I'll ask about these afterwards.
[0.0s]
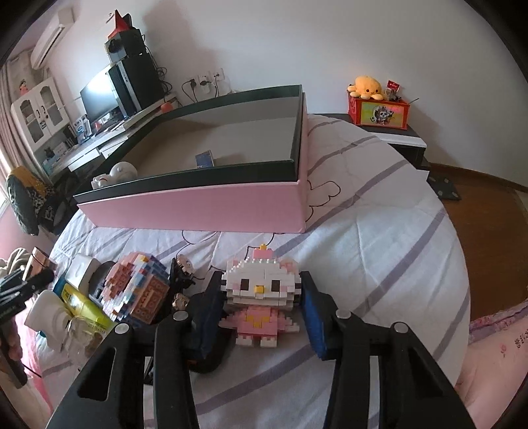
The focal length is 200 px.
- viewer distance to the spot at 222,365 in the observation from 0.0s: 4in
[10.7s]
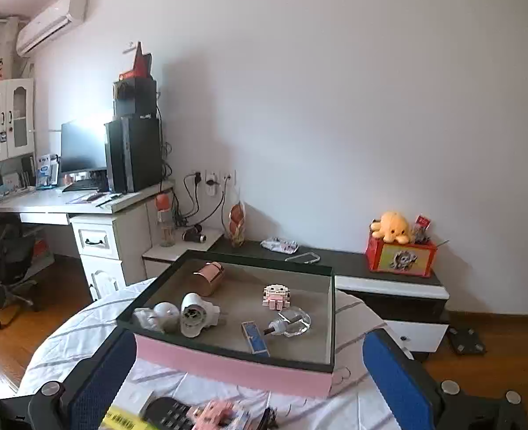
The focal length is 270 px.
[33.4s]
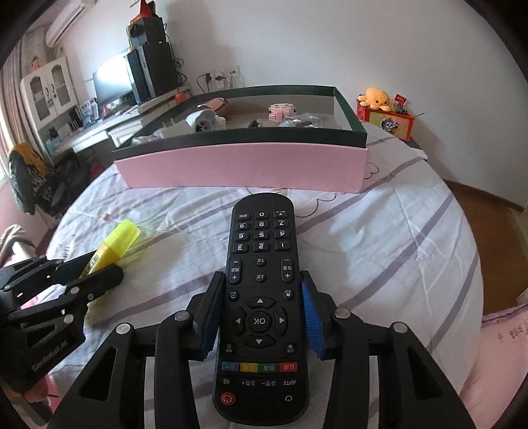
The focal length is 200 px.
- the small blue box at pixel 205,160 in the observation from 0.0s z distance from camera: 8in
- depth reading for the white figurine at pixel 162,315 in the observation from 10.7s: 13in
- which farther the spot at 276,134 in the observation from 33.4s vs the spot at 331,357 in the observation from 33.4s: the spot at 276,134 in the observation from 33.4s
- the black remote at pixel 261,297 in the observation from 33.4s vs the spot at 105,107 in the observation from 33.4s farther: the spot at 105,107 in the observation from 33.4s
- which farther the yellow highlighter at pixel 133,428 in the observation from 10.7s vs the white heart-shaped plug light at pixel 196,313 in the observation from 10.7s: the white heart-shaped plug light
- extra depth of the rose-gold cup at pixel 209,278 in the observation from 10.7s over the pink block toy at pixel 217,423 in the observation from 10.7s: 10in
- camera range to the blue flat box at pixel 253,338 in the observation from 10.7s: 13in
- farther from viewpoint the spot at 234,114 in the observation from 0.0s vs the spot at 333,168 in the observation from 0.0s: the spot at 234,114 in the observation from 0.0s
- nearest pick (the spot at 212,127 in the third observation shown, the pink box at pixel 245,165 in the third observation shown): the pink box at pixel 245,165 in the third observation shown
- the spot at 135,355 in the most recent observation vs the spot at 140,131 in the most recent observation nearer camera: the spot at 135,355 in the most recent observation
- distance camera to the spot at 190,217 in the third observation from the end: 6in
